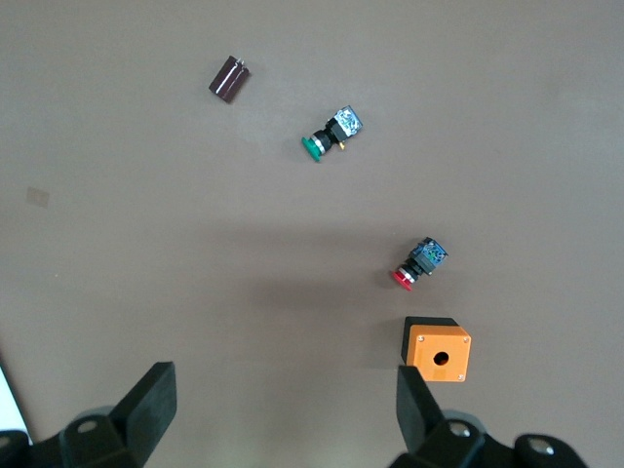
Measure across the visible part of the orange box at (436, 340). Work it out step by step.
Real size ≈ 8.8 cm
Edges: (435, 381), (437, 318)
Apparent size = √((437 − 435)² + (381 − 318)²) = 63 px
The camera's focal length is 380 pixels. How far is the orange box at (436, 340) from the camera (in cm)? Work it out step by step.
Distance = focal length × real size / apparent size = 380 × 8.8 / 63 = 53.1 cm
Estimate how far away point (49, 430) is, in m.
0.602
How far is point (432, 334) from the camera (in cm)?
51.9
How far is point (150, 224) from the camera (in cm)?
54.0
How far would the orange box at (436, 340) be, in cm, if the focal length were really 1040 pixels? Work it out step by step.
Distance = focal length × real size / apparent size = 1040 × 8.8 / 63 = 145.3 cm
